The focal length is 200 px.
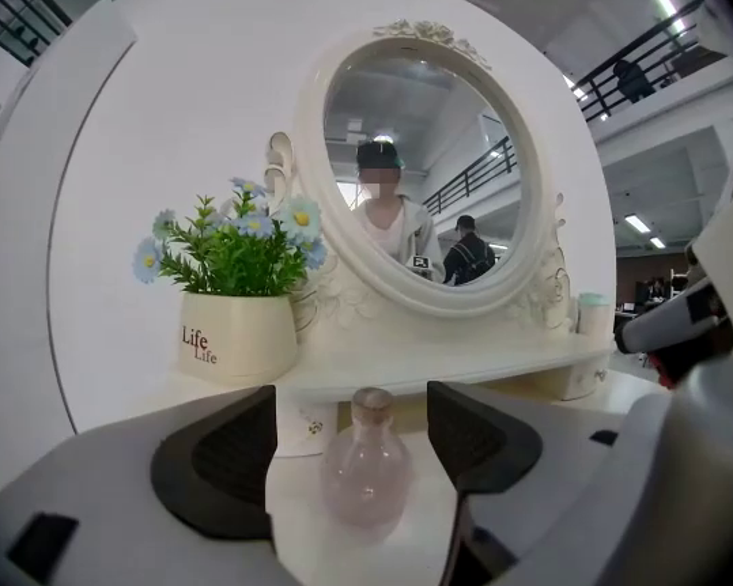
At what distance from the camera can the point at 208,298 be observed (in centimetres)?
14.5

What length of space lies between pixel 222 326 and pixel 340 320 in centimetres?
16.7

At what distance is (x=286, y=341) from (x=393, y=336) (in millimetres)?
167

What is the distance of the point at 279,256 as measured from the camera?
0.161 meters

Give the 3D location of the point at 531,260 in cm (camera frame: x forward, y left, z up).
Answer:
(33.9, -32.2, 6.2)

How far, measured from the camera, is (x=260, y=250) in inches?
6.00

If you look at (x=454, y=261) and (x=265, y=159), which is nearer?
(x=265, y=159)

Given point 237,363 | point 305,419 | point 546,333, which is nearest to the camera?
point 237,363

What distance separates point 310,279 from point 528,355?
1.129 ft

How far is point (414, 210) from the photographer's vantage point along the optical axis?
1.078 ft

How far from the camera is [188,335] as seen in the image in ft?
0.477

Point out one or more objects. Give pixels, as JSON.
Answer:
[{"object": "small bottle", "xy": [366, 469]}]

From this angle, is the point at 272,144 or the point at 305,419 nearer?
the point at 305,419

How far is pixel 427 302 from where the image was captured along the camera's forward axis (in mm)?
302

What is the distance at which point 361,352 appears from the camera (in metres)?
0.280

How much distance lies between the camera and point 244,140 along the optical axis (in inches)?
9.63

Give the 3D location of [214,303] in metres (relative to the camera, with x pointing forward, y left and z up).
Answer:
(0.145, 0.124, -0.010)

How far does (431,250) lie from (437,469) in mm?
307
